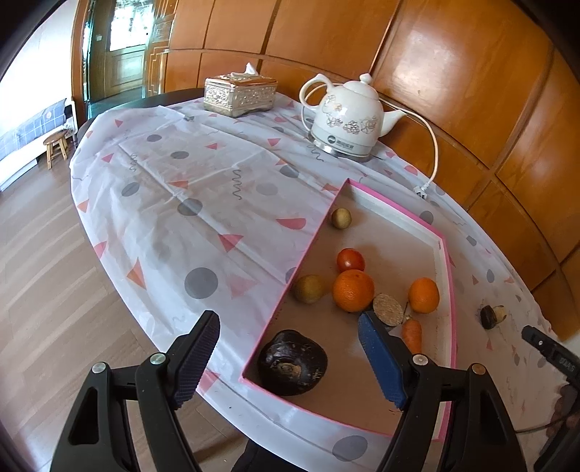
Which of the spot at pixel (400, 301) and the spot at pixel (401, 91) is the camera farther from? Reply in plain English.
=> Looks like the spot at pixel (401, 91).
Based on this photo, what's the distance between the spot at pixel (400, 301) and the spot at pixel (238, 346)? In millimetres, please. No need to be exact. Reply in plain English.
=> It's about 180 millimeters.
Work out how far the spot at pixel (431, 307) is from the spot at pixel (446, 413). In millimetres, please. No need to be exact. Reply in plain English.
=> roughly 116 millimeters
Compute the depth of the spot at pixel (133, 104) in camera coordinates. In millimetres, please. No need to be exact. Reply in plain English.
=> Roughly 454 millimeters.
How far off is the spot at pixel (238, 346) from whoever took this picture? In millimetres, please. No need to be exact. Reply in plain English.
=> The spot at pixel (238, 346) sits about 167 millimeters away.
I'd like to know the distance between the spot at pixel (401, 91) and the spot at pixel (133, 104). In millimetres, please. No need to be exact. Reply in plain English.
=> Roughly 774 millimeters in a straight line.
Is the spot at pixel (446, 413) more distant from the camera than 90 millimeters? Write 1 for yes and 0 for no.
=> 1
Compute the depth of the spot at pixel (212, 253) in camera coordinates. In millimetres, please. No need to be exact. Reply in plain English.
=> Depth: 210 millimeters.
